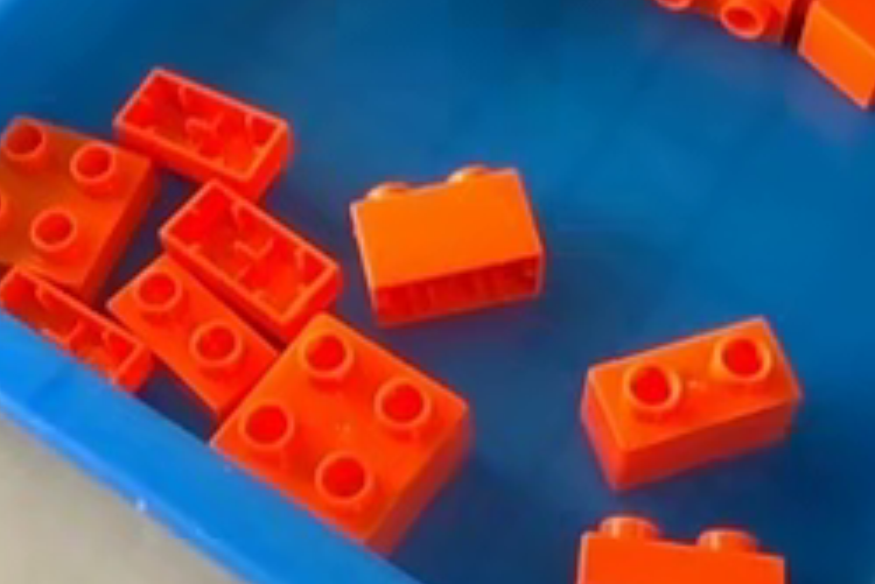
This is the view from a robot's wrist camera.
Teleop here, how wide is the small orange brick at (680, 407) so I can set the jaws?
1.9 centimetres
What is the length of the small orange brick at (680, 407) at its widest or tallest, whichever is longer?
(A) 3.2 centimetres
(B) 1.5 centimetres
(A) 3.2 centimetres
